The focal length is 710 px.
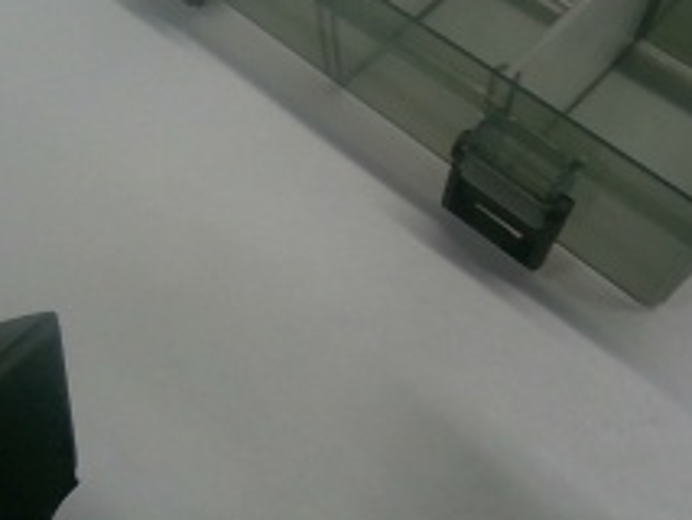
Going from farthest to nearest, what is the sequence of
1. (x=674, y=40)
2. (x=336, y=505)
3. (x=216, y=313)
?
(x=674, y=40)
(x=216, y=313)
(x=336, y=505)

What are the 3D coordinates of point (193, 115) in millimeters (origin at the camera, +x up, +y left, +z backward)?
(37, 40, -187)

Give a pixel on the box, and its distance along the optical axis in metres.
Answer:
(566,63), 0.155 metres

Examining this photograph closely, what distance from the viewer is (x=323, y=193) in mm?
174

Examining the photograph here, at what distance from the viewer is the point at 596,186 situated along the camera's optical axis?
134 mm

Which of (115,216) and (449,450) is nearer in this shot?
(449,450)

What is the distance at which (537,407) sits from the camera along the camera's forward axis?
0.484 feet

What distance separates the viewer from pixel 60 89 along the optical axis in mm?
194

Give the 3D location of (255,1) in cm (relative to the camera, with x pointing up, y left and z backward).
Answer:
(6.7, 2.4, -18.7)

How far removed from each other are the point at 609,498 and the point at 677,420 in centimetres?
2.3

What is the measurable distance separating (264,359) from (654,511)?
0.086 metres

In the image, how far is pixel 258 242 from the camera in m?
0.169

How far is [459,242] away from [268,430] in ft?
0.203

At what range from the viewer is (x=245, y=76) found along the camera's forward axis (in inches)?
7.56

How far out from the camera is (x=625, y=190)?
129 millimetres

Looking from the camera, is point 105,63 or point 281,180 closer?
point 281,180

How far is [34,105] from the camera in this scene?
0.628 feet

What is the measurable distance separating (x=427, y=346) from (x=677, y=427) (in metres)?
0.054
